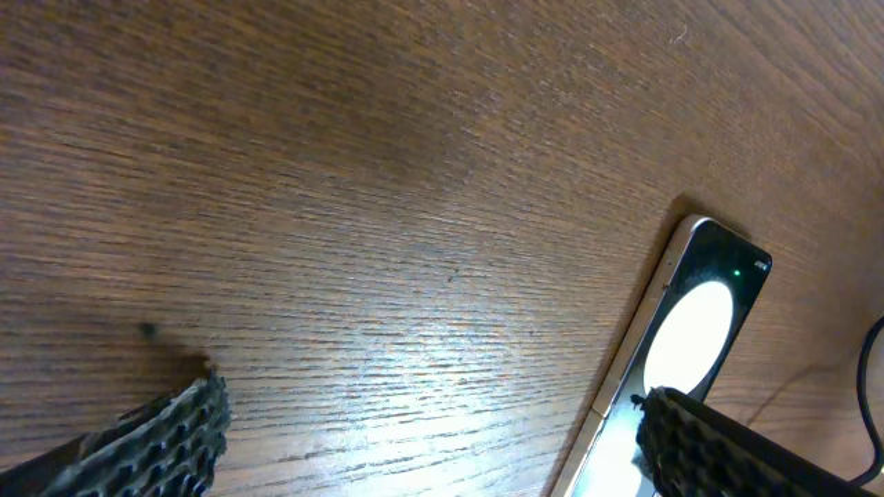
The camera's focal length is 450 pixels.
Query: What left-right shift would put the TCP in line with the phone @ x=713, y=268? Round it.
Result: Right: 10 centimeters.
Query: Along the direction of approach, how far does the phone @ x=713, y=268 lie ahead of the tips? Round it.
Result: 8 centimeters.
